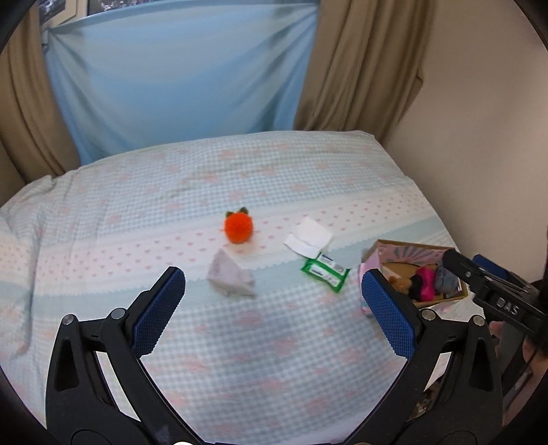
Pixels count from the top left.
**Question:** Which is closer to where the photo was taken from, the point at [192, 277] or the point at [411, 131]?
**Answer:** point at [192, 277]

**Question:** Which is closer to where the photo was taken from, the point at [164, 227] or the point at [141, 351]?
**Answer:** point at [141, 351]

**Question:** Which is closer to where the photo was taken from, the point at [249, 346] or the point at [388, 132]?
**Answer:** point at [249, 346]

**Question:** How far from the camera would you say the point at [210, 206] is, in cm? Digits only.
**Answer:** 61.6

